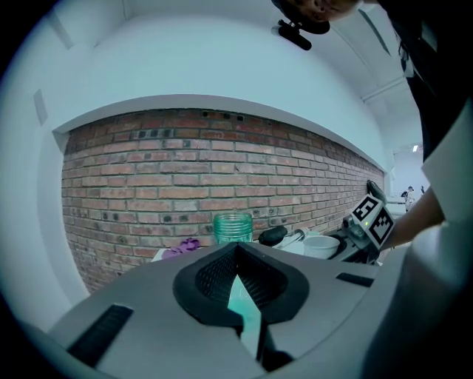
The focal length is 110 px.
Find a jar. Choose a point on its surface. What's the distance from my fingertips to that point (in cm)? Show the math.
Where the fingertips would meet: pixel (243, 240), depth ≈ 11.0 cm
Jar: pixel (230, 226), depth ≈ 15.9 cm
Ahead = object depth - fingertip depth = 15.9 - 11.0 = 4.9 cm
Right of the fingertips ≈ -1.5 cm
Down from the fingertips ≈ 0.2 cm
Straight-line distance = √(ahead² + right² + down²) = √(4.9² + (-1.5)² + 0.2²) = 5.1 cm
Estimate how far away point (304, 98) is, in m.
0.53
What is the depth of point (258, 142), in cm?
58.7
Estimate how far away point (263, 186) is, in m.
0.59
